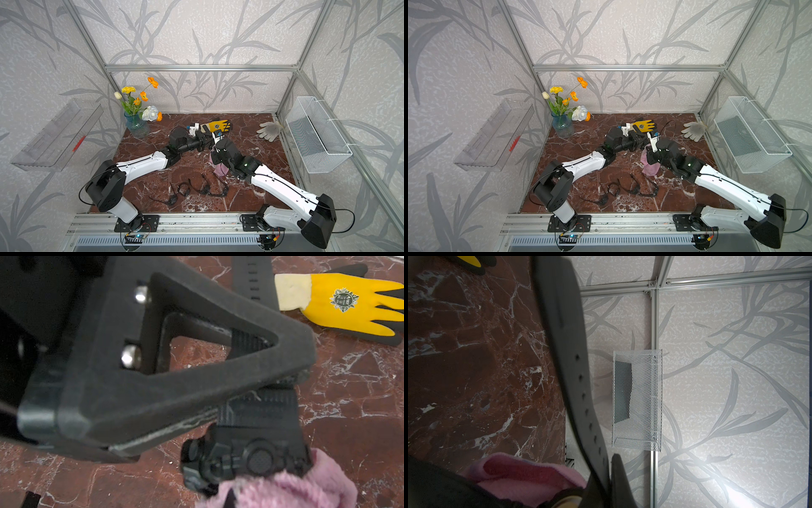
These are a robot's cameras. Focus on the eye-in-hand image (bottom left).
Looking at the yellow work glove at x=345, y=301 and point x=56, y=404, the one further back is the yellow work glove at x=345, y=301.
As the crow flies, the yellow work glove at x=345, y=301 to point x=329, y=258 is 12.6 cm.
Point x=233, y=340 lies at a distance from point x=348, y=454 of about 27.9 cm.
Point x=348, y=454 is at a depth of 29.4 cm.
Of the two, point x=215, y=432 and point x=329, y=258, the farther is point x=329, y=258.
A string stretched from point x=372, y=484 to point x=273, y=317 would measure 29.0 cm.
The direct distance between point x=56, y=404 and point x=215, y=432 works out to 4.5 cm.
